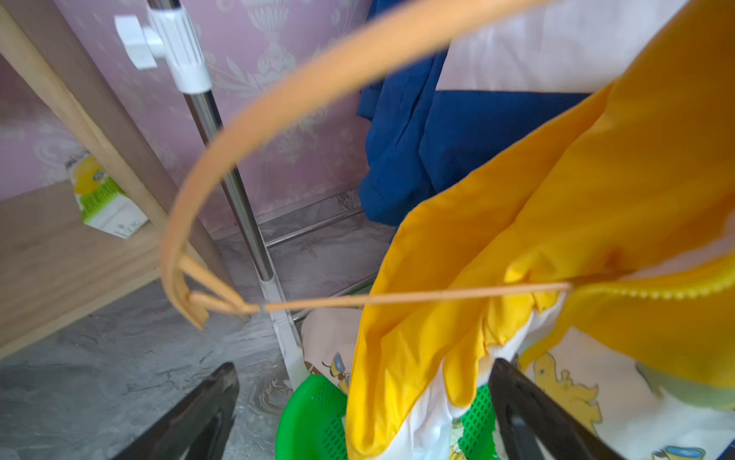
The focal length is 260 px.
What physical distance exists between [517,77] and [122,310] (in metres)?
0.638

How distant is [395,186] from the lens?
291 mm

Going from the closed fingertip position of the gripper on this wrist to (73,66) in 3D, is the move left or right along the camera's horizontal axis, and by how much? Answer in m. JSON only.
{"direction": "left", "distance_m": 0.218}

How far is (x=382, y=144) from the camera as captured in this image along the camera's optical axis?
0.296 metres

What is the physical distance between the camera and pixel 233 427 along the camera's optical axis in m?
0.370

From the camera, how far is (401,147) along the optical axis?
269 mm

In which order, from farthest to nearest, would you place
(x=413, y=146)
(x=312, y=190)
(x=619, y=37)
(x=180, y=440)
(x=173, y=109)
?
(x=312, y=190) → (x=173, y=109) → (x=413, y=146) → (x=619, y=37) → (x=180, y=440)

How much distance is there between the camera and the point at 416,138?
0.840 feet

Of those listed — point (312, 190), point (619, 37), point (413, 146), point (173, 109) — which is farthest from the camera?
point (312, 190)

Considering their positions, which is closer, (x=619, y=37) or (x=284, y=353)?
(x=619, y=37)

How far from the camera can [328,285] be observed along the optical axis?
1.688ft

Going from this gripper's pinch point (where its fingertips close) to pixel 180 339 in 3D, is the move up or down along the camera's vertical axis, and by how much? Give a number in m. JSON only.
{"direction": "down", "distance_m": 0.127}

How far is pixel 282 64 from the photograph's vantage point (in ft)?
1.418

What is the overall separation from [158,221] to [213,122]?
0.102 metres

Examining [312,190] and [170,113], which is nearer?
[170,113]

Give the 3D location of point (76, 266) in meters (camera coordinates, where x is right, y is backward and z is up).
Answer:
(-0.305, -0.272, -0.040)

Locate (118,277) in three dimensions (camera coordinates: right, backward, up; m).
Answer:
(-0.256, -0.268, -0.050)

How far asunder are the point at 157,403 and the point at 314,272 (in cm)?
29.5

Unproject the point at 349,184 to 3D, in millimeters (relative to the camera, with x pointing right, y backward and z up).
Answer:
(-42, -698, 104)

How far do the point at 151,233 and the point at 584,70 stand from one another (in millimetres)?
413

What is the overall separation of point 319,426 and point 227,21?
0.550 m

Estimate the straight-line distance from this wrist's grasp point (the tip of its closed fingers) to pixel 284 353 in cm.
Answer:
35.7

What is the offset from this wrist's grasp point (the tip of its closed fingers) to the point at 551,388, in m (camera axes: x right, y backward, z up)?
(0.098, -0.040, -0.029)

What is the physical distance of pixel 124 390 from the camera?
0.384 metres

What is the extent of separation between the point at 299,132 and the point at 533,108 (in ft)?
1.482

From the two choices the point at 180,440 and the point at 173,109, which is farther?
the point at 173,109

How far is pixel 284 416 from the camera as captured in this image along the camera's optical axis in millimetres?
303
